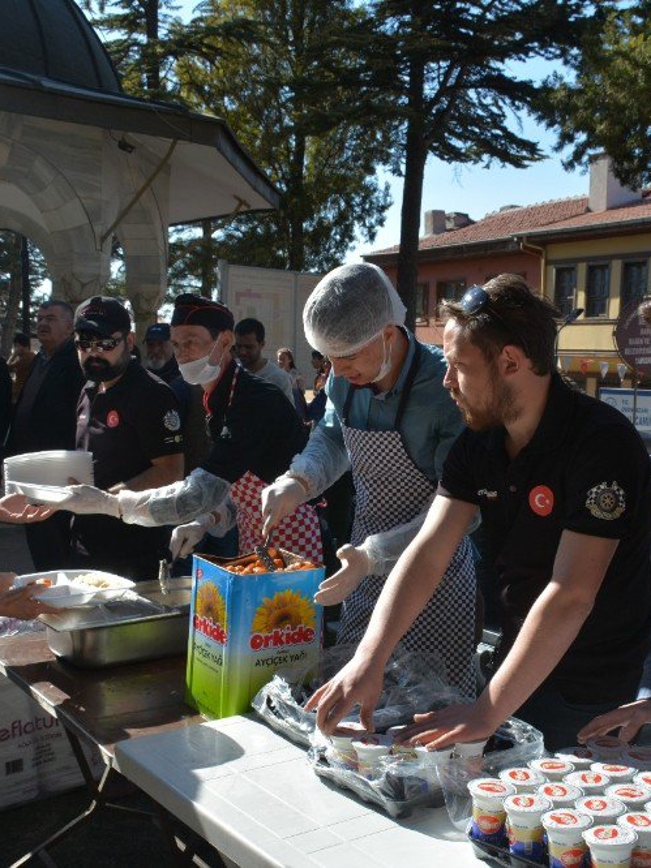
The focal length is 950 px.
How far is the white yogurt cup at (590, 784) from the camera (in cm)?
145.5
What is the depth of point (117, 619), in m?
2.40
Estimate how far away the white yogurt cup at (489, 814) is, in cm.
140.3
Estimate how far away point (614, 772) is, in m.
1.48
